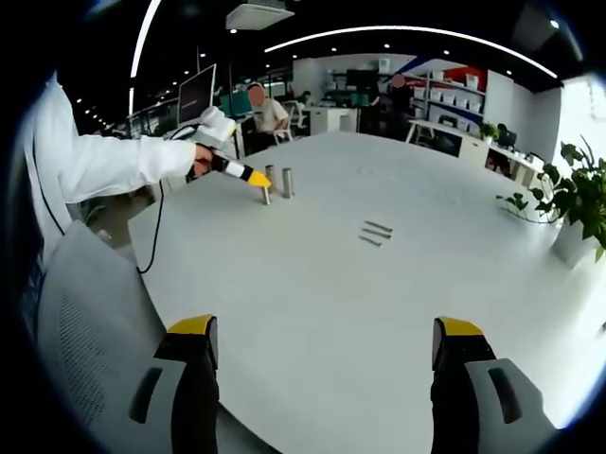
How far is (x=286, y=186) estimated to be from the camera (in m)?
0.418

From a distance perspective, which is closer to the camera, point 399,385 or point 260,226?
point 399,385

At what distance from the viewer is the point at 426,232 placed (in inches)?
12.83

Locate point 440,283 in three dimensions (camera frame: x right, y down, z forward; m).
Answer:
(0.176, 0.072, 0.236)

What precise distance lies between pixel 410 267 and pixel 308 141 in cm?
80.3

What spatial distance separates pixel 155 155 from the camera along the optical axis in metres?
0.245

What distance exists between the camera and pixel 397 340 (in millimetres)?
182

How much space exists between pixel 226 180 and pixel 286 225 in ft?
1.028

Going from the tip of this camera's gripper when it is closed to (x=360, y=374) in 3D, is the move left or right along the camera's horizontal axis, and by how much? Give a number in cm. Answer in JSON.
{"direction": "right", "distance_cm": 4.0}

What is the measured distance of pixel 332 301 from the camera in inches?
9.01

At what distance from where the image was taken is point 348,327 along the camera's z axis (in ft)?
0.656

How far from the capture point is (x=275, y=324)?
20.5 cm

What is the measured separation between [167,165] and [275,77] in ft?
20.520

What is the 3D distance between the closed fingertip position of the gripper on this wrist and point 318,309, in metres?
0.099

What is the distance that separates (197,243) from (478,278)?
0.475 m

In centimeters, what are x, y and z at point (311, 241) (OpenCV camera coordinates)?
(-0.4, 1.5, 31.6)

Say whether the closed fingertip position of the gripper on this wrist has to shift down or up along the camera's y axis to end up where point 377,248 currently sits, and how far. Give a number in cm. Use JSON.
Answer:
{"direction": "up", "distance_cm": 3.6}

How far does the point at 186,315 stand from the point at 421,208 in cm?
46.6

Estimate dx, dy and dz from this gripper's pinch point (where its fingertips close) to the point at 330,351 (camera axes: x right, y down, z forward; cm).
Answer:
(1.3, 6.0, 5.3)

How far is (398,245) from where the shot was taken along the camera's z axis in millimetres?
303

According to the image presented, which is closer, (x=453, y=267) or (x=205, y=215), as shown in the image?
(x=453, y=267)

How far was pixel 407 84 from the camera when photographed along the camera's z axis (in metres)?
3.590

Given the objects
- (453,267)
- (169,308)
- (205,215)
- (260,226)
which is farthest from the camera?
(205,215)

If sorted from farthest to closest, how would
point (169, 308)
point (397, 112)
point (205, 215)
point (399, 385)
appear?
point (397, 112) → point (205, 215) → point (169, 308) → point (399, 385)

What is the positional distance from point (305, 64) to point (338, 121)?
318.8 cm

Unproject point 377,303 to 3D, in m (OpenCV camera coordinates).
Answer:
(0.075, 0.085, 0.223)

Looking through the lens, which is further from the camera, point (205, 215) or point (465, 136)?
point (465, 136)
